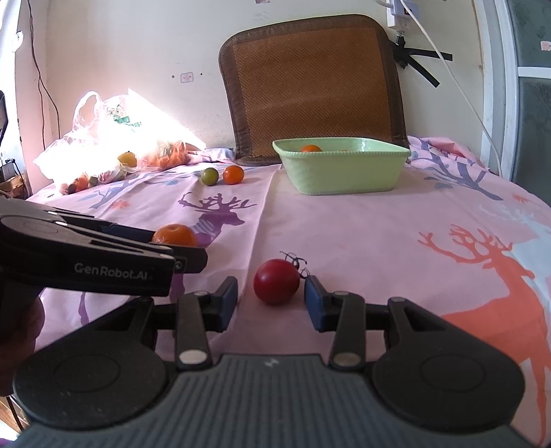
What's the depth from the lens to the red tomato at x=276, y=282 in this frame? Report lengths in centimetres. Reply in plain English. Estimated at 14.6 cm.
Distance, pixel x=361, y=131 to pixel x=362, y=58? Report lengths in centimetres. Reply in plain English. Approximately 16.3 cm.
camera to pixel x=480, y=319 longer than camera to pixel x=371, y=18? no
